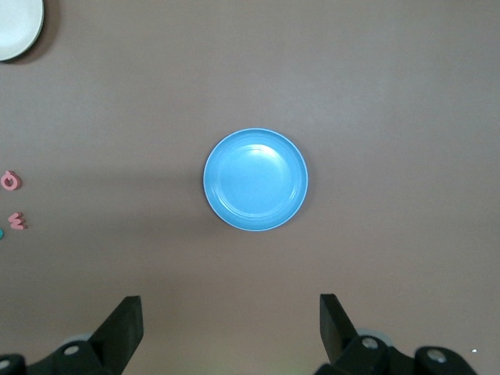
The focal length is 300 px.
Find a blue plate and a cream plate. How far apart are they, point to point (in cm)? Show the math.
Blue plate: pixel (255, 180), depth ≈ 58.9 cm
Cream plate: pixel (16, 26), depth ≈ 55.0 cm
Gap across the image ≈ 52.1 cm
Depth gap = 58.9 − 55.0 = 3.9 cm
Straight-line distance = √(gap across the image² + depth gap²) = √(52.1² + 3.9²) = 52.2 cm
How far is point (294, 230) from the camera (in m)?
0.612
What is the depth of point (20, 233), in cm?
62.5
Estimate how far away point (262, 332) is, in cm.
65.4
